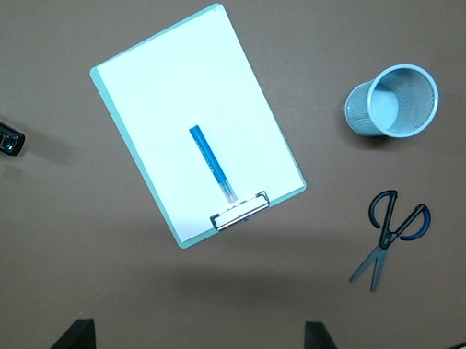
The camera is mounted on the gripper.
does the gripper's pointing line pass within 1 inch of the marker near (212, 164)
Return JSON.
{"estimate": false}
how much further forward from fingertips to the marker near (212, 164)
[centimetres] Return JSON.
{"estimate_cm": 38.7}
